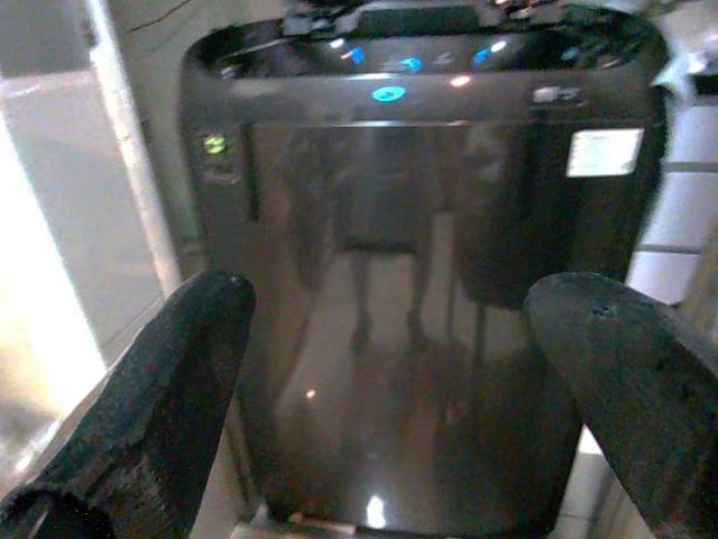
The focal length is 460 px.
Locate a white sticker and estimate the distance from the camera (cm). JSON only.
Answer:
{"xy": [605, 152], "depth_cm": 44.7}

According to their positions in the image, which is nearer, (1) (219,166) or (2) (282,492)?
(1) (219,166)

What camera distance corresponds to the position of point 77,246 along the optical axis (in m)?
0.483

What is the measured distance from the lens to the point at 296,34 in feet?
2.302

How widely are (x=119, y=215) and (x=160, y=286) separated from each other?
112 millimetres

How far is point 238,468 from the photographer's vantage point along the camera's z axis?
0.800 m

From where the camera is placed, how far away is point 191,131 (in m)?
0.526

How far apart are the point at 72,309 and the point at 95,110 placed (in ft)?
0.710

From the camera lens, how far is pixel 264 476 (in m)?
0.823

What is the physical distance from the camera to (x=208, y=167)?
539 millimetres

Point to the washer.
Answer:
(426, 281)

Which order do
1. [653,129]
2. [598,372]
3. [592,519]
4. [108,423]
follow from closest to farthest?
[108,423]
[598,372]
[653,129]
[592,519]

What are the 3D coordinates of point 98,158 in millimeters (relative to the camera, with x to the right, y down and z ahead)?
(-276, -117, 493)

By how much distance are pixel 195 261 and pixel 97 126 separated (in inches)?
8.44

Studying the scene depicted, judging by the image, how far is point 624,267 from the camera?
50.3 cm

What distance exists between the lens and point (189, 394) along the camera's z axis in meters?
0.069

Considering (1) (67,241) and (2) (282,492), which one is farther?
(2) (282,492)

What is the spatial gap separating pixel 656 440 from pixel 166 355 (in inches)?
2.92

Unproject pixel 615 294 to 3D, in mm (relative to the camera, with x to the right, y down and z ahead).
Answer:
(46, 5, 79)
